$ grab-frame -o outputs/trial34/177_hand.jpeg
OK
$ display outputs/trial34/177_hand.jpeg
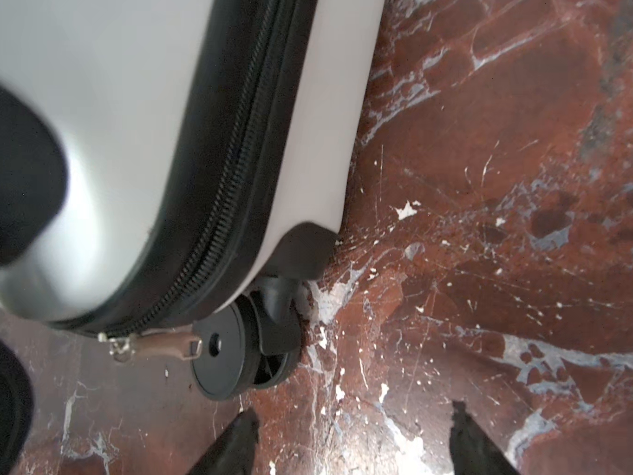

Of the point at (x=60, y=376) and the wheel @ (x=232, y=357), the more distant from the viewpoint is the point at (x=60, y=376).
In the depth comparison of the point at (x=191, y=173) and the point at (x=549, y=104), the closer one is the point at (x=191, y=173).
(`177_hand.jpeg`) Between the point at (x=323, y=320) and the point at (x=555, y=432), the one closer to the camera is the point at (x=555, y=432).
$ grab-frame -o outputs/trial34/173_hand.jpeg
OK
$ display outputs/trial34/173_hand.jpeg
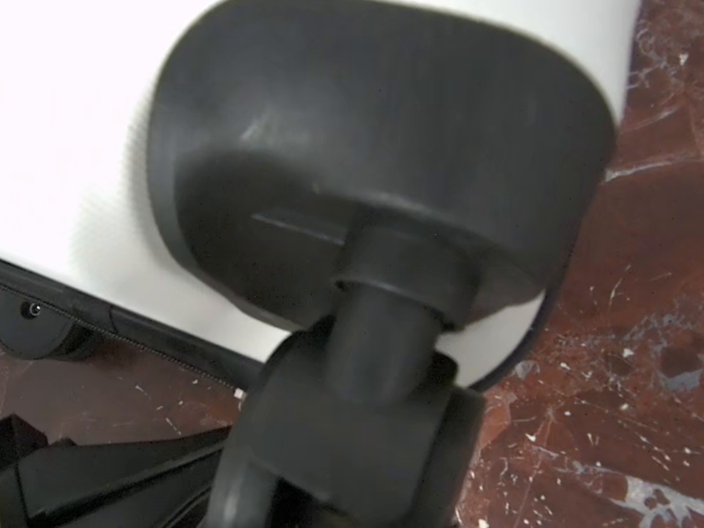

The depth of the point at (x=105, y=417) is 29.1 centimeters.
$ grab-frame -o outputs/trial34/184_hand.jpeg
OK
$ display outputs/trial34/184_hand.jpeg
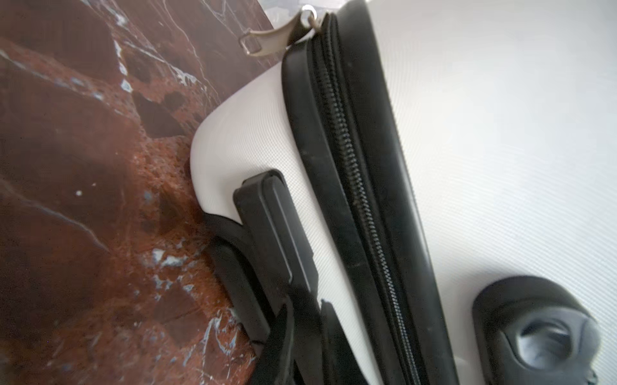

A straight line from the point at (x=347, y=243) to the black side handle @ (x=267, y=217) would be 3.6 centimeters long.
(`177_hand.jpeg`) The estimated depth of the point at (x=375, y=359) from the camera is 18.1 centimeters.
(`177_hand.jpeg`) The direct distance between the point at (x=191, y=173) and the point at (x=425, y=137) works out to 14.3 centimeters.
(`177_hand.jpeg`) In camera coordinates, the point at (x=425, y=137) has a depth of 18.9 centimeters.
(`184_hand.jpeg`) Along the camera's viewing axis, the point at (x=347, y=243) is 9.3 centimeters out.
